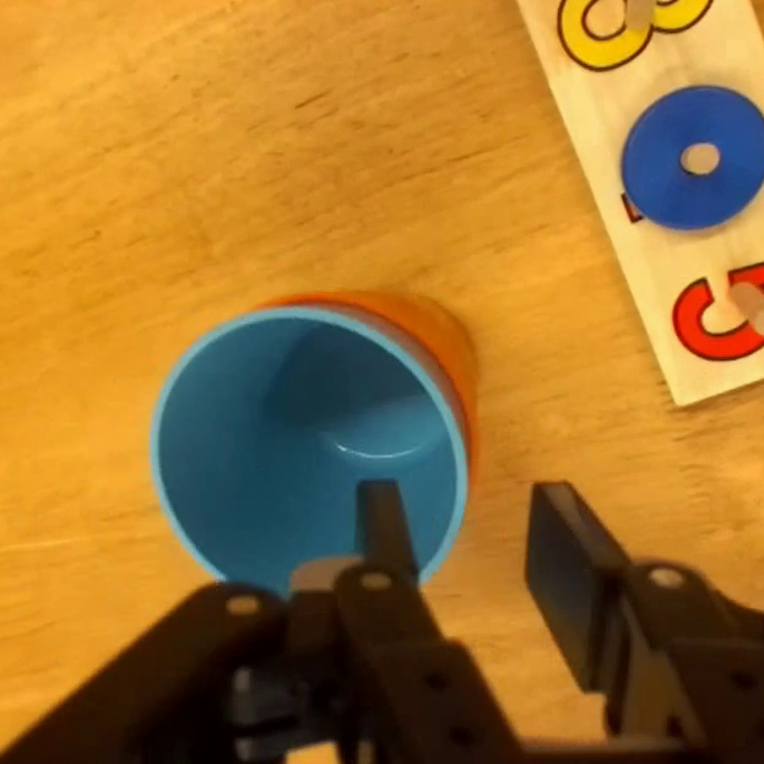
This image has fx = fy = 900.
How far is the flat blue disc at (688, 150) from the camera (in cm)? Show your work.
True size ≈ 3.8 cm
Endpoints: (646, 108), (745, 207)
Size in the image = √((745 − 646)² + (207 − 108)²) = 140 px
Depth = focal length × true size / size in the image = 900 × 3.8 / 140 = 24.4 cm
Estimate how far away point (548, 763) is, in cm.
9.3
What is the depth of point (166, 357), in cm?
33.4
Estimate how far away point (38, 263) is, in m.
0.34
